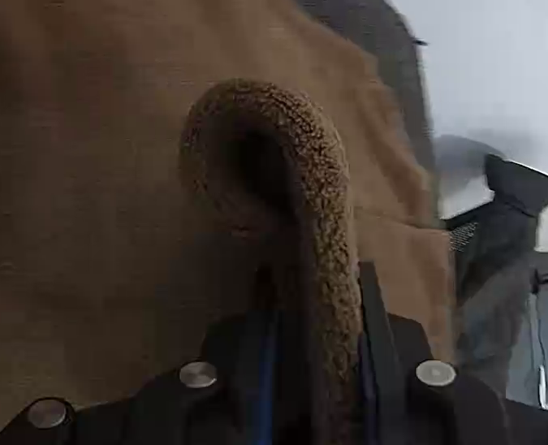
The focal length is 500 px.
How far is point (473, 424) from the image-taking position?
0.223 ft

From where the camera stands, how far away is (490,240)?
1062 mm

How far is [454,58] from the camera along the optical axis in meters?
0.88

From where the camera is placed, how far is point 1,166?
0.17 m

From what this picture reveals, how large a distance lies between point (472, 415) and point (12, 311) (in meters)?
0.16

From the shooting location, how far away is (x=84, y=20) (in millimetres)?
197

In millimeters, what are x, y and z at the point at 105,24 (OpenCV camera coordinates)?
(-79, -87, 208)

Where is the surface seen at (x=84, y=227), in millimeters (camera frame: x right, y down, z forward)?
(-76, 4, 193)

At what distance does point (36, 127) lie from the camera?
0.584ft

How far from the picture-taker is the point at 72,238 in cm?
18.7

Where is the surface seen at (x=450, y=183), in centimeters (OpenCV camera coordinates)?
(50.4, -10.6, 137.8)

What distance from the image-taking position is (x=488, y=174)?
113.1 centimetres

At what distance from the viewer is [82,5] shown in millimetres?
196

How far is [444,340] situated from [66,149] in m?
0.38
